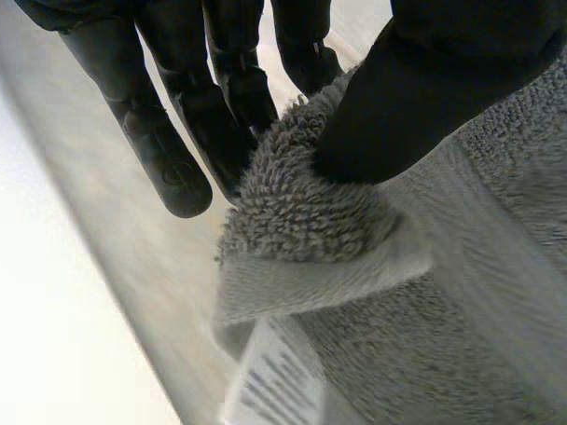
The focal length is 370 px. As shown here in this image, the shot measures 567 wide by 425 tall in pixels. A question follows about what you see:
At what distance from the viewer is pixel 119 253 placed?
0.583 metres

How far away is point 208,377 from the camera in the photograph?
53.5 centimetres

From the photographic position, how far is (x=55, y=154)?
0.622 meters

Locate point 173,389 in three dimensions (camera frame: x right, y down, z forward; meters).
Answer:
(-0.160, 0.258, 0.532)

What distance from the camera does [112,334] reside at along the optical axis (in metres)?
0.548

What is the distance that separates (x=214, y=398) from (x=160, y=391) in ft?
0.263

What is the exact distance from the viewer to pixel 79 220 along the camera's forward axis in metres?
0.595

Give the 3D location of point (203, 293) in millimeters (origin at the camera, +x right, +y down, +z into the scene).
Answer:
(-122, 124, 561)

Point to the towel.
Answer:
(303, 209)

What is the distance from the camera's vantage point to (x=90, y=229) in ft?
1.942

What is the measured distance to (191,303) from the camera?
56.0cm

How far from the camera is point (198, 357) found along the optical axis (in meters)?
0.543
